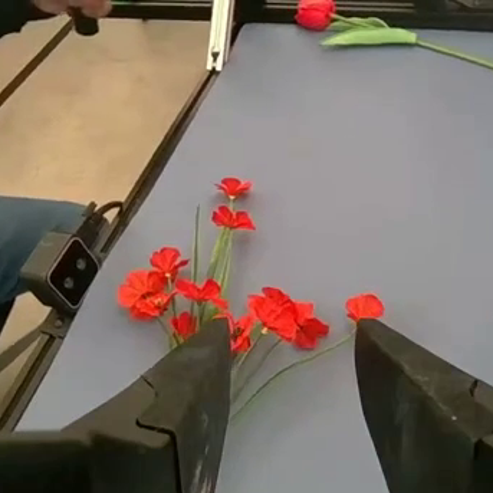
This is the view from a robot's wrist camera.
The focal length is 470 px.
Which way, left or right, should you tell someone standing in front of the camera and facing it to turn so the red bloom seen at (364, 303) is straight ahead?
[a] left
[b] right
Answer: a
If the red bloom were pushed sideways toward the image's nearest edge, would it go left or right?
[a] right
[b] left
Answer: a
